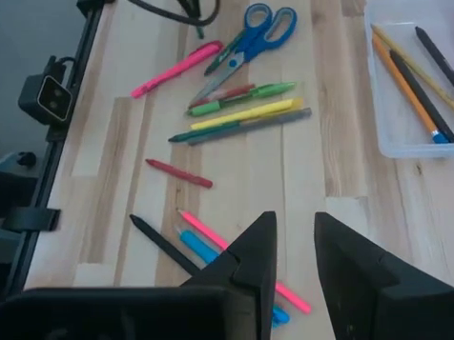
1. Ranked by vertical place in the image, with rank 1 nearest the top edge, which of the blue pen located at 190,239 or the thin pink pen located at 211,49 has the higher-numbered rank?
The blue pen.
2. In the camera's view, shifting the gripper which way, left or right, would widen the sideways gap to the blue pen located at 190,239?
Right.
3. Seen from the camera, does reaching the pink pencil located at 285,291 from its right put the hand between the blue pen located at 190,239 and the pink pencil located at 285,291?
No.
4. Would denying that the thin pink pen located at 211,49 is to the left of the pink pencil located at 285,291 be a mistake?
Yes.
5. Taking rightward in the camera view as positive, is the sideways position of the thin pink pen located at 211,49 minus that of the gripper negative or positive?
Negative.
